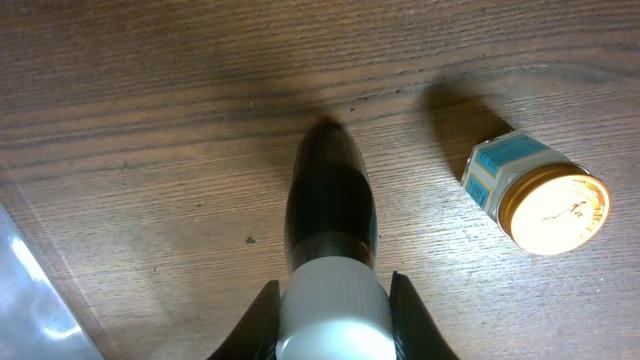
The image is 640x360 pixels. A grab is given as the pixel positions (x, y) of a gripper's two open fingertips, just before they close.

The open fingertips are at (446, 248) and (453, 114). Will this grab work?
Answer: No

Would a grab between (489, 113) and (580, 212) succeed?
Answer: Yes

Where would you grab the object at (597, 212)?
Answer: [[470, 227], [572, 131]]

